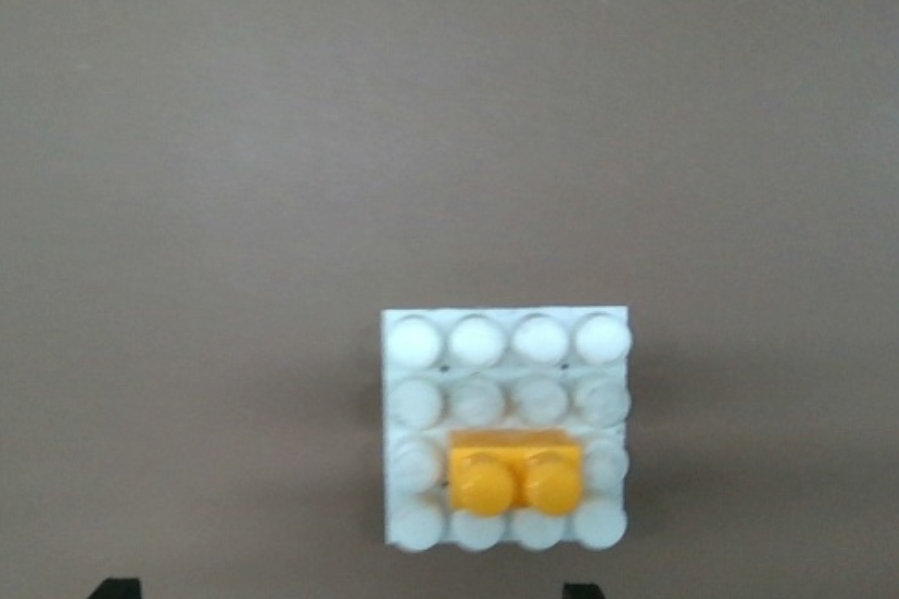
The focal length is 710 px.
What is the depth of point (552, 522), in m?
0.367
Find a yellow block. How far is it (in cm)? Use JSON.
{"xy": [500, 471], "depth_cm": 33.0}
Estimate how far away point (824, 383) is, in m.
0.373
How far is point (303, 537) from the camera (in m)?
0.390
